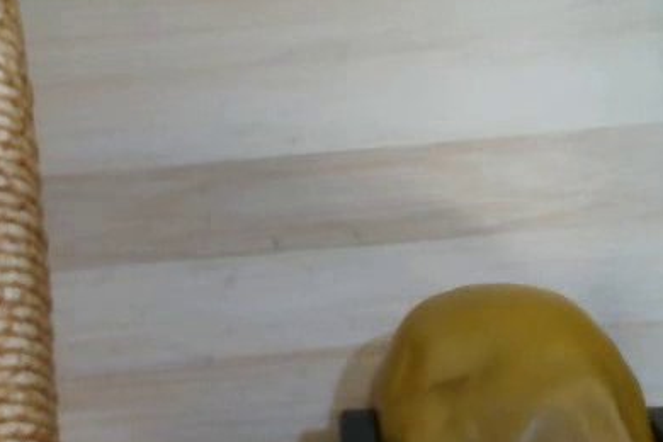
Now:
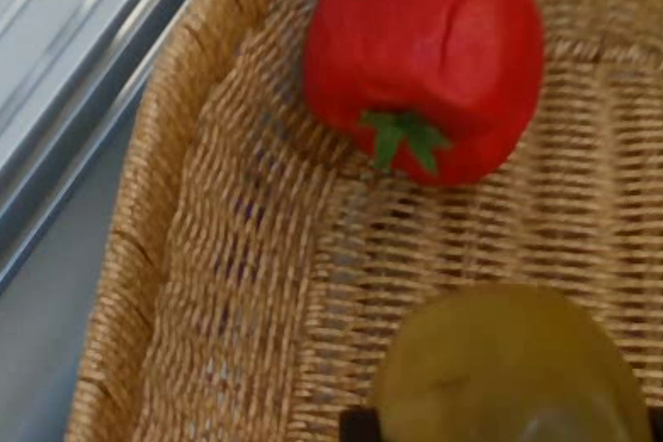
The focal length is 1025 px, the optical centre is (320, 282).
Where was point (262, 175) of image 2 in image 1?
out of view
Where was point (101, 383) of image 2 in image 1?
out of view
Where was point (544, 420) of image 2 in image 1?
moved
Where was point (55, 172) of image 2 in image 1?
out of view
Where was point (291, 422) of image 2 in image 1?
out of view
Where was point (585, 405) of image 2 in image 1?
moved
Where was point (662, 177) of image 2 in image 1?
out of view
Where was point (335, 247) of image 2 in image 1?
out of view
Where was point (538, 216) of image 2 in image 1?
out of view
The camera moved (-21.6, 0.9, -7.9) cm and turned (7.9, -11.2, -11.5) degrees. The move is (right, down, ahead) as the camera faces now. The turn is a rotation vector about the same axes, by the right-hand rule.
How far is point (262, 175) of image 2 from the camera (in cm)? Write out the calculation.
Match in image 1: out of view, so can't triangulate
Depth by eye ~ 36.4 cm
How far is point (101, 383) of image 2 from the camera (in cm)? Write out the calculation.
Match in image 1: out of view, so can't triangulate
Depth by eye ~ 27.5 cm
